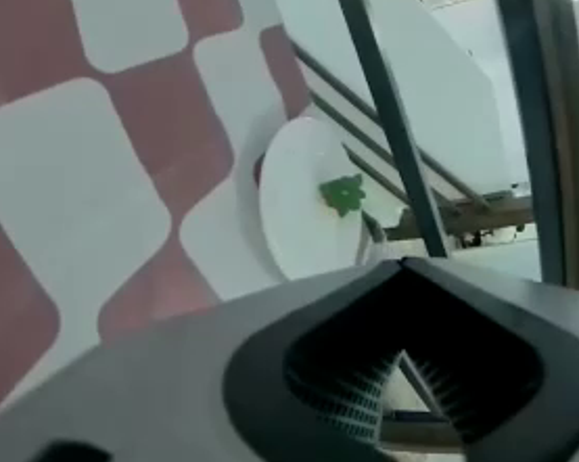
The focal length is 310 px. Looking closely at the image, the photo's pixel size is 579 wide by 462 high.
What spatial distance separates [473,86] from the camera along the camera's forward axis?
165.1 centimetres

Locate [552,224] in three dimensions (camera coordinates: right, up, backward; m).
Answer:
(0.364, -0.019, -0.363)

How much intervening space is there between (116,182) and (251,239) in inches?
3.95

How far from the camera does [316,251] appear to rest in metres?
0.296

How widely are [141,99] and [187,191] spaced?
0.190 ft

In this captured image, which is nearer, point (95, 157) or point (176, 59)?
point (95, 157)

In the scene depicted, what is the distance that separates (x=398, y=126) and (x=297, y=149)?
0.584 feet

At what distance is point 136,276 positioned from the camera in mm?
170

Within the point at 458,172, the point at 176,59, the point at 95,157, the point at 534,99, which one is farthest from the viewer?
the point at 458,172

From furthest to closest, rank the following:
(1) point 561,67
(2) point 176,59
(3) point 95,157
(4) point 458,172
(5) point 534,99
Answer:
(4) point 458,172 > (5) point 534,99 > (1) point 561,67 > (2) point 176,59 > (3) point 95,157

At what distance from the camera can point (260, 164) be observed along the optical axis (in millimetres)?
245

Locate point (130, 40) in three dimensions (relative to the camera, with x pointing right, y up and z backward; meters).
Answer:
(-0.096, 0.097, -0.157)

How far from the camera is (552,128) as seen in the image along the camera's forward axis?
27.5 cm

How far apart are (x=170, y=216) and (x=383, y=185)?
224.8 cm

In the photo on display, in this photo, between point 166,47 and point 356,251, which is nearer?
point 166,47

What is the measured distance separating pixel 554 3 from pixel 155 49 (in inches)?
14.44

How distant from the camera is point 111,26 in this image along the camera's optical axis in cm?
14.7

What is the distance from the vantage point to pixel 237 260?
0.737ft

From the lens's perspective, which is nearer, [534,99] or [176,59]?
[176,59]

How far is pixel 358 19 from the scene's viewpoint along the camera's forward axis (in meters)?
0.308

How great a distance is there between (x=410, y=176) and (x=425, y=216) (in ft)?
0.248

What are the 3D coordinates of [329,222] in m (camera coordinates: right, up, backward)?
(0.038, 0.007, -0.317)

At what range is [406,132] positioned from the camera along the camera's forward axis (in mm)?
383
